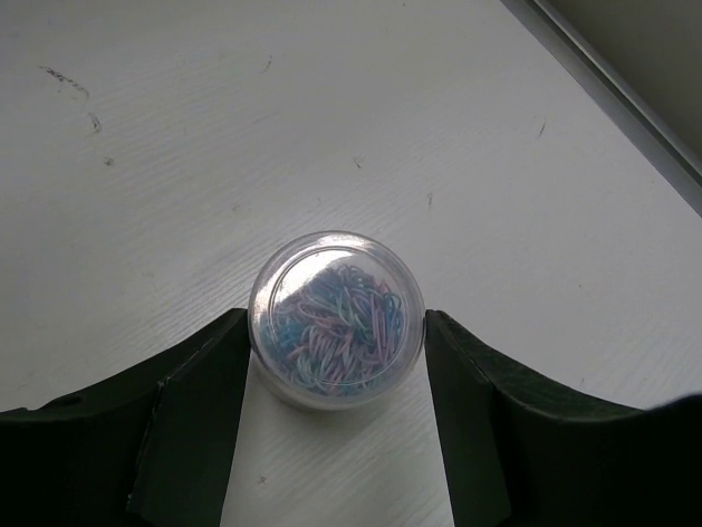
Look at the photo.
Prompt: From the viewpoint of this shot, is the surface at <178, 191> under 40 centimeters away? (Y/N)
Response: Y

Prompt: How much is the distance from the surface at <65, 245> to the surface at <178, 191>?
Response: 5.1 centimeters

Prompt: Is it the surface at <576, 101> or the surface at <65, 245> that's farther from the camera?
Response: Looks like the surface at <576, 101>.

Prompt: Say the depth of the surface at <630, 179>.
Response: Estimated at 26.0 centimeters.

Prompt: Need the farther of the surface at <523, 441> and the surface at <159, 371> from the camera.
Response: Farther: the surface at <159, 371>

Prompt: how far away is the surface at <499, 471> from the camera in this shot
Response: Close to 7.3 centimeters.

